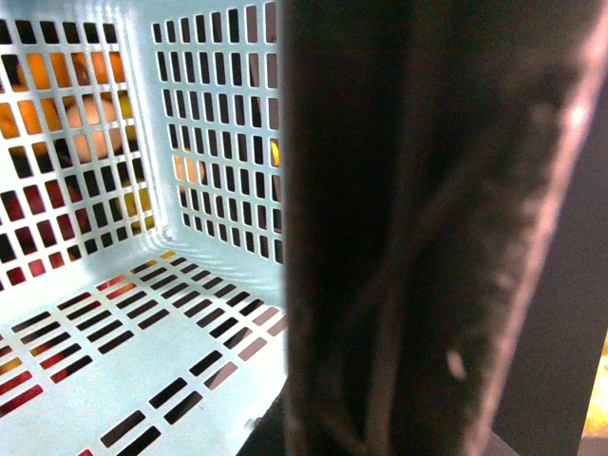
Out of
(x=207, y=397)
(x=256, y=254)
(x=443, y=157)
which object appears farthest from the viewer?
(x=256, y=254)

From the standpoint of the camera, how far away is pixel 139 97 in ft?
1.002

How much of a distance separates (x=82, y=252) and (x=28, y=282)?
0.042 meters

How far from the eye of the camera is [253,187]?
0.287 m

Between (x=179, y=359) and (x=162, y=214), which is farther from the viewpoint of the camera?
(x=162, y=214)

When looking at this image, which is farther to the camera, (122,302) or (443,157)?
(122,302)

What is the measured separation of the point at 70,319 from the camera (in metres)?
0.280

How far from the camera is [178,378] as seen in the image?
23.4cm

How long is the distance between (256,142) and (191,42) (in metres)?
0.085

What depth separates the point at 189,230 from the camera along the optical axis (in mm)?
350

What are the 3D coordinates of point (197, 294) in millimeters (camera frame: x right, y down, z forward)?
(-85, 48, 303)

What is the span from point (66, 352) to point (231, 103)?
0.204 m

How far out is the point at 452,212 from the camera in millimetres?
63

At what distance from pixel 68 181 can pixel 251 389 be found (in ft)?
0.664

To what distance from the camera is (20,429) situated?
0.206 m

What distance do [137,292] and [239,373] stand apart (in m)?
0.124

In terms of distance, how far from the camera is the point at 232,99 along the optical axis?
26.9 centimetres

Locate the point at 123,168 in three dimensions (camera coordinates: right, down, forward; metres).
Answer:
(-0.150, -0.054, 0.315)

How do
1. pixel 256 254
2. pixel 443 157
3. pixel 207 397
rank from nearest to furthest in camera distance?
pixel 443 157, pixel 207 397, pixel 256 254

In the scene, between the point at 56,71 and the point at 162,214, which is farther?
the point at 162,214

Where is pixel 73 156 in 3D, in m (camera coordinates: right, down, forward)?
(-0.169, -0.057, 0.276)

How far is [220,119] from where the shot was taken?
28.2 centimetres

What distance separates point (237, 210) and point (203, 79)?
101 mm
